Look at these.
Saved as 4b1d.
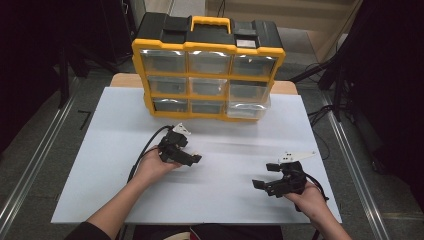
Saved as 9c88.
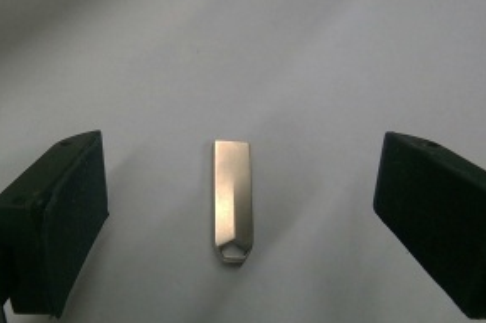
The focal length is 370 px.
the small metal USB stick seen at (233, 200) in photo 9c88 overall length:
4 centimeters
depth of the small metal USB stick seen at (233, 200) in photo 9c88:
12 centimeters
